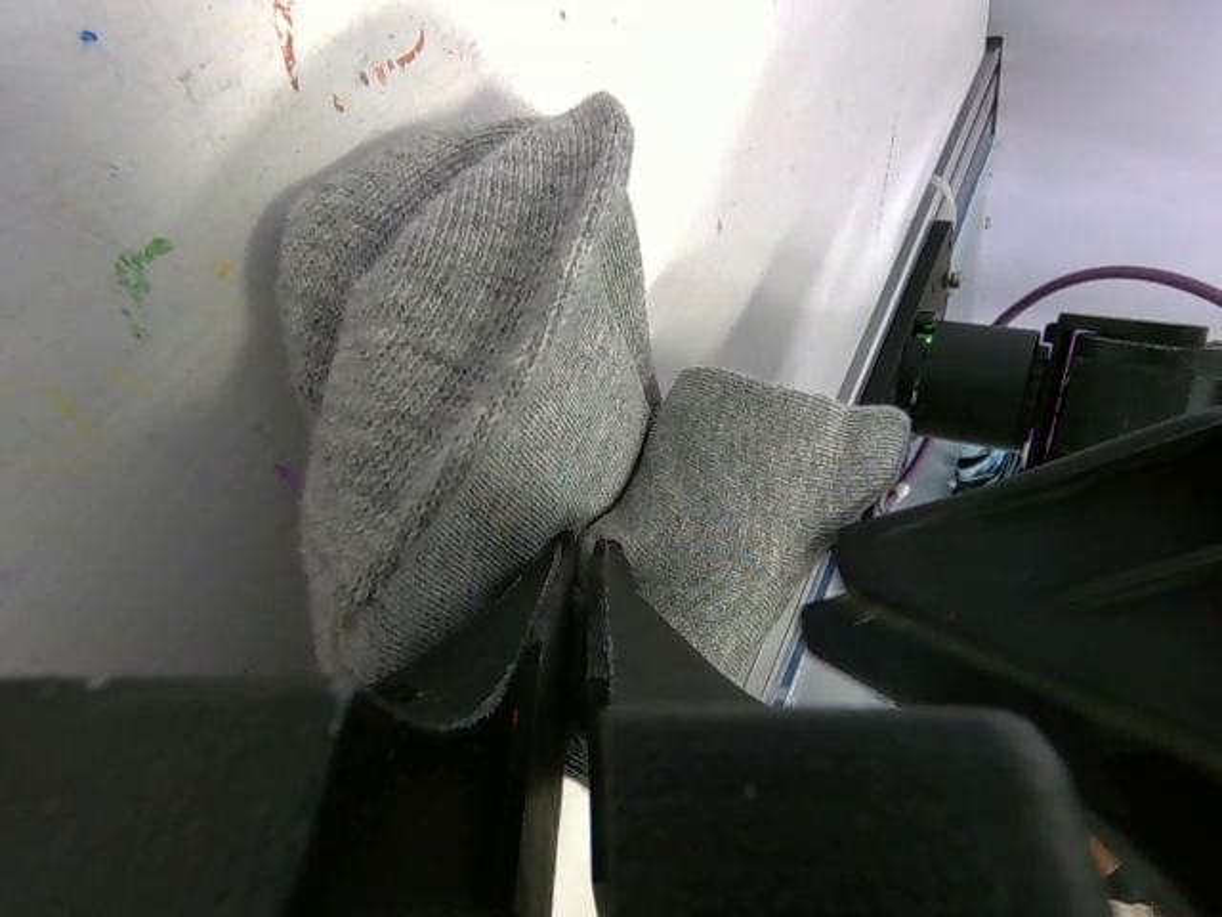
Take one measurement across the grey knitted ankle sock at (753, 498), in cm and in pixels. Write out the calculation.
Real span ≈ 4.3 cm
Opposite edges: (654, 423), (821, 549)
Span in pixels = √((821 − 654)² + (549 − 423)²) = 209 px
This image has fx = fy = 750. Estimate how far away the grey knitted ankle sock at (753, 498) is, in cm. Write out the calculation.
Distance = focal length × real span / span in pixels = 750 × 4.3 / 209 = 15.4 cm
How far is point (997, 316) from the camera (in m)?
0.693
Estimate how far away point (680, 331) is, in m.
0.168
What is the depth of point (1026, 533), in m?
0.140
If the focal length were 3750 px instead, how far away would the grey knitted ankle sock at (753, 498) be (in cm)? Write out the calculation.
Distance = focal length × real span / span in pixels = 3750 × 4.3 / 209 = 77.2 cm
